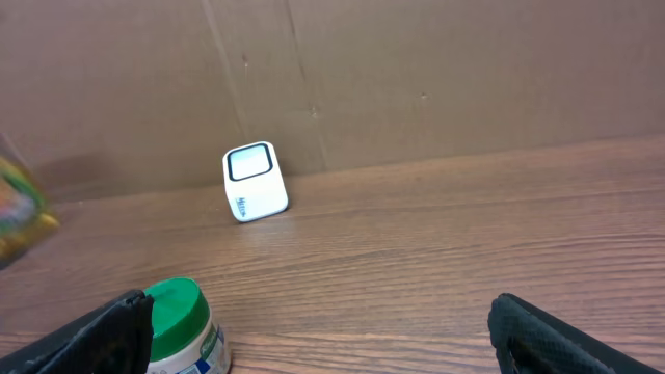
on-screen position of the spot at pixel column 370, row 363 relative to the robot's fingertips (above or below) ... below
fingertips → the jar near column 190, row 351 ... 21.3 cm
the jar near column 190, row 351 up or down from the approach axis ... down
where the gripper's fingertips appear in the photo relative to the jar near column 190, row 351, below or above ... above
